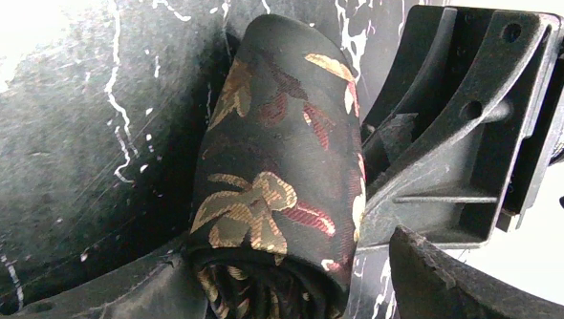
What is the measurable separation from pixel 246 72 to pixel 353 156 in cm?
4.1

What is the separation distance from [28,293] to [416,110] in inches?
6.39

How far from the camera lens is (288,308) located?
0.112 m

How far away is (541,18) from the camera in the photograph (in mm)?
145

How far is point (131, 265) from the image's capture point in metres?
0.102

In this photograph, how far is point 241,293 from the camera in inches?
4.56

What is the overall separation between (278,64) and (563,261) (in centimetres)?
68.0

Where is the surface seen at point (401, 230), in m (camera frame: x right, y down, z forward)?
(0.039, 0.023, 0.132)

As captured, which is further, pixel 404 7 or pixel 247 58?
pixel 404 7

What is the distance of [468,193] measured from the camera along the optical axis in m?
0.173

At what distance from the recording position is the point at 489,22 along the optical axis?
0.162m

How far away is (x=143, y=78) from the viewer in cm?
12.0

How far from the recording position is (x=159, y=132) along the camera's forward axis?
128mm

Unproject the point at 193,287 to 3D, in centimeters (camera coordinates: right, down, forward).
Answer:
(-2.6, 3.8, 12.1)

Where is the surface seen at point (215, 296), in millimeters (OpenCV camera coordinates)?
(-19, 40, 120)

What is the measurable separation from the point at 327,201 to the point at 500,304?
0.165ft

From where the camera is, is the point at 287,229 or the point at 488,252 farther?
the point at 488,252

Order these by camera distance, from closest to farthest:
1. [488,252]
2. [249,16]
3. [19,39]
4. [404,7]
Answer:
[19,39] → [249,16] → [404,7] → [488,252]

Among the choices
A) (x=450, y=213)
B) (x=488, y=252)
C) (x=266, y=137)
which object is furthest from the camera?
(x=488, y=252)

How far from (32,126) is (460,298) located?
0.332 ft

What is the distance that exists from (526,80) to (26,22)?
16.0 cm

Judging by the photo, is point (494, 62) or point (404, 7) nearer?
point (494, 62)

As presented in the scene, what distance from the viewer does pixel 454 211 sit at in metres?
0.181
